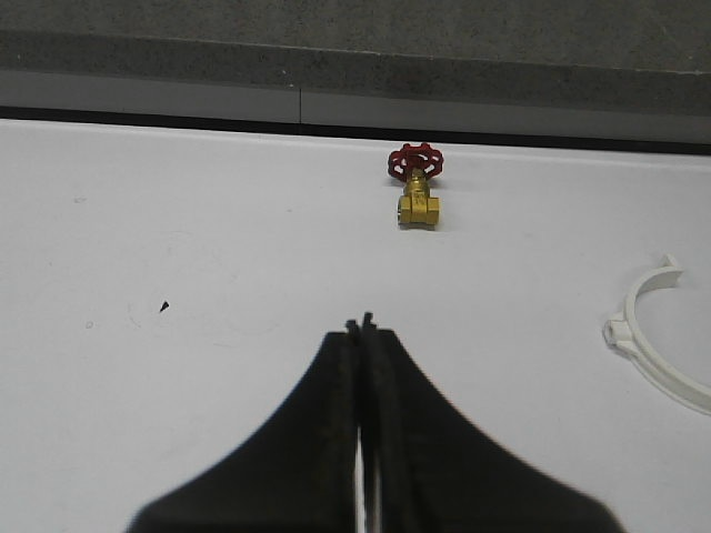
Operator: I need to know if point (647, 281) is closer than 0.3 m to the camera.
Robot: no
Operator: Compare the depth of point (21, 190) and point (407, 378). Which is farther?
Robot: point (21, 190)
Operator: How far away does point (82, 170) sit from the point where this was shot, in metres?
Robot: approx. 0.509 m
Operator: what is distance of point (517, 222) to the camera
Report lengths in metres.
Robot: approx. 0.495 m
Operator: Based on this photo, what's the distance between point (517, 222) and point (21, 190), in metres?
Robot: approx. 0.442 m
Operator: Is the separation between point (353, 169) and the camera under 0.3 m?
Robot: no
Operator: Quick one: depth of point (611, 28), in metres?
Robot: approx. 0.575 m
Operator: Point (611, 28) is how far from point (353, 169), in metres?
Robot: approx. 0.312 m
